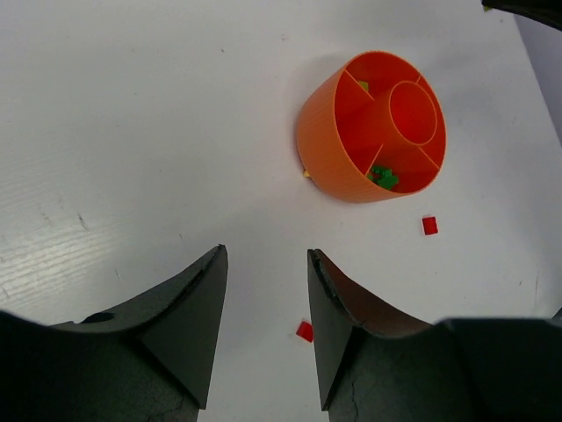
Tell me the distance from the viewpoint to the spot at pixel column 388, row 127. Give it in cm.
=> Somewhere near 31.8cm.
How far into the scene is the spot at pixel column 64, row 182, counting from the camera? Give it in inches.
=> Estimated at 11.5in.
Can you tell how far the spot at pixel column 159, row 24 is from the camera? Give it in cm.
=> 34.6cm from the camera.
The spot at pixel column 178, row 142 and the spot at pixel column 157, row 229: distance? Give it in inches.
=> I'd say 3.5in.
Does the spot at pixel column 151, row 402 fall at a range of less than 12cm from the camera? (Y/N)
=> Y
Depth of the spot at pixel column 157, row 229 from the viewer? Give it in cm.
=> About 32.2cm from the camera.
